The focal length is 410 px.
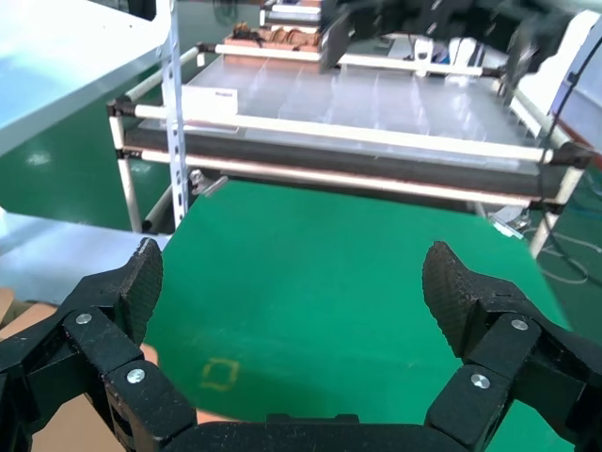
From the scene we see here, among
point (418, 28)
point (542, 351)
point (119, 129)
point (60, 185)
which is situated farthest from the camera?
point (60, 185)

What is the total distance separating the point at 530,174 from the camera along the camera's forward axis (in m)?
0.983

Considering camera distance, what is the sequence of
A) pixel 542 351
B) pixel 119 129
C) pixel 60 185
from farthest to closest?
pixel 60 185 → pixel 119 129 → pixel 542 351

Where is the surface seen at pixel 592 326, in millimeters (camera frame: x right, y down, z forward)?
(1243, 431, 1824)

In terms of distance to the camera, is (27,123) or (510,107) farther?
(510,107)

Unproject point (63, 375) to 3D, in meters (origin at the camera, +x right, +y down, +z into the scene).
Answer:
(-0.060, 0.037, 0.098)

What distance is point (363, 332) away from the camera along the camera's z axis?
1.800 feet

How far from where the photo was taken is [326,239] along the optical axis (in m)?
0.689

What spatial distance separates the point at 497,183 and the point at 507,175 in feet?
0.106

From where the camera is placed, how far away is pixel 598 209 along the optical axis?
8.421 ft

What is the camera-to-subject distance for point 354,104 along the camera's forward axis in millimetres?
1230

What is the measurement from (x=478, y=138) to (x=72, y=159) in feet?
7.909

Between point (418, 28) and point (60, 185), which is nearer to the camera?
point (418, 28)

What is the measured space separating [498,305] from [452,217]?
2.265 ft

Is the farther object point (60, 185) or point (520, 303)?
point (60, 185)

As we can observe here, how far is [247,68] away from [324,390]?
122.5 centimetres

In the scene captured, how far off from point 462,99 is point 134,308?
1.403m

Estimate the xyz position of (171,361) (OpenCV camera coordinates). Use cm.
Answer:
(-15.8, 16.5, 48.5)

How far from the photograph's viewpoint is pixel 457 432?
7.5 centimetres

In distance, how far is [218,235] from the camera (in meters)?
0.670

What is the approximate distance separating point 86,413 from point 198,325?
172 millimetres

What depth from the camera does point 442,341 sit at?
549 millimetres

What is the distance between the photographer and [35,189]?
88.51 inches
